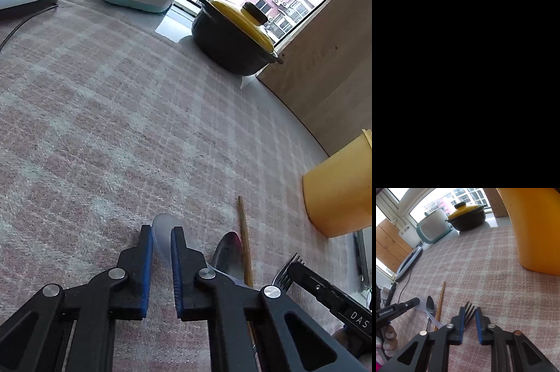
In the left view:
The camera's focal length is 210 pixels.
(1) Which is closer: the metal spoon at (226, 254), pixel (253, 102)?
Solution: The metal spoon at (226, 254), it seems.
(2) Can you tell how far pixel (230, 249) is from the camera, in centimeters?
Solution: Maybe 14.9cm.
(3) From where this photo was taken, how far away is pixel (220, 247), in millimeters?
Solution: Its depth is about 146mm.
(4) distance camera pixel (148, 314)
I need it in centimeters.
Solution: It's about 10.7cm away.
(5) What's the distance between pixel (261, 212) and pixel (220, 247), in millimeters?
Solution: Best guess: 81mm.
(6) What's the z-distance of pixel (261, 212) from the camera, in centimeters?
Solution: Roughly 20.7cm.
